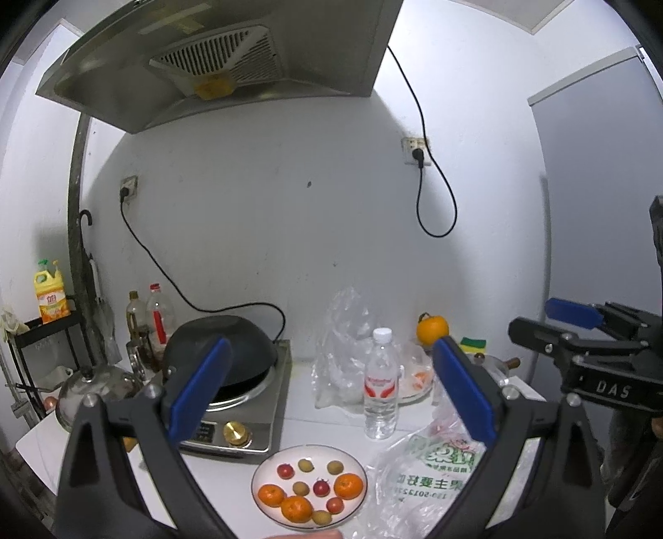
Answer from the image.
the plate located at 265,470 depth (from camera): 0.314 meters
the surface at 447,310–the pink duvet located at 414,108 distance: Not in frame
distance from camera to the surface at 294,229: 0.722 meters
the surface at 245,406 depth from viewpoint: 0.418 meters
